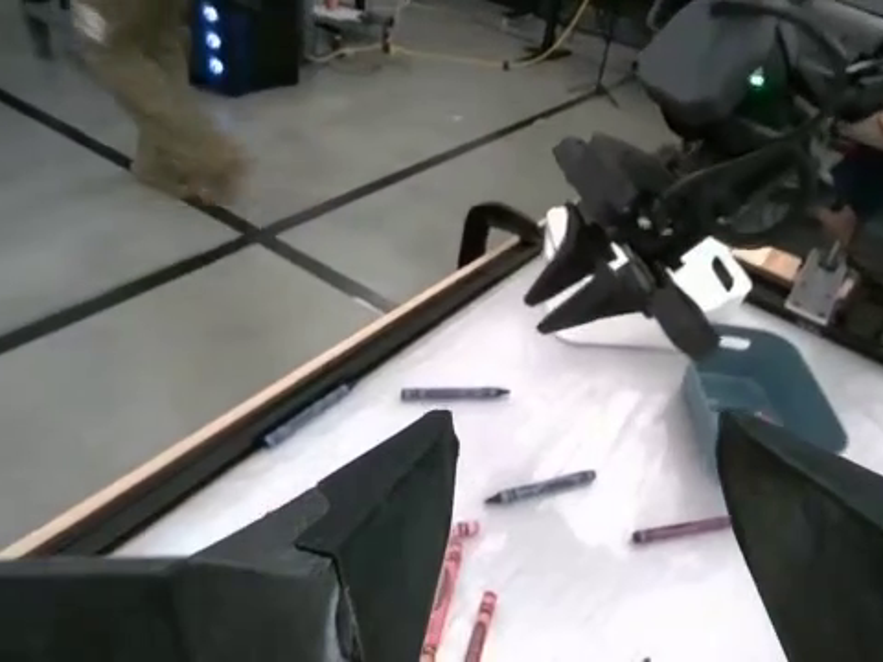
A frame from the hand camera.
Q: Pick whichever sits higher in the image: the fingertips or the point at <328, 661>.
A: The fingertips.
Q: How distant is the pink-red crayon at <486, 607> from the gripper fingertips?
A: Roughly 291 mm.
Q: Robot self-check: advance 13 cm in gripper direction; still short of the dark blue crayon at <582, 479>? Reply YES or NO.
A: YES
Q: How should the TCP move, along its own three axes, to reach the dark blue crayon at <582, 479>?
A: 28 mm to the right, 203 mm down, 295 mm forward.
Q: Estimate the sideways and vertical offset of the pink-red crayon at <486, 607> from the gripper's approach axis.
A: 38 mm to the left, 222 mm down.
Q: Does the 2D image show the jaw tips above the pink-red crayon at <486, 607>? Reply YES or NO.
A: YES.
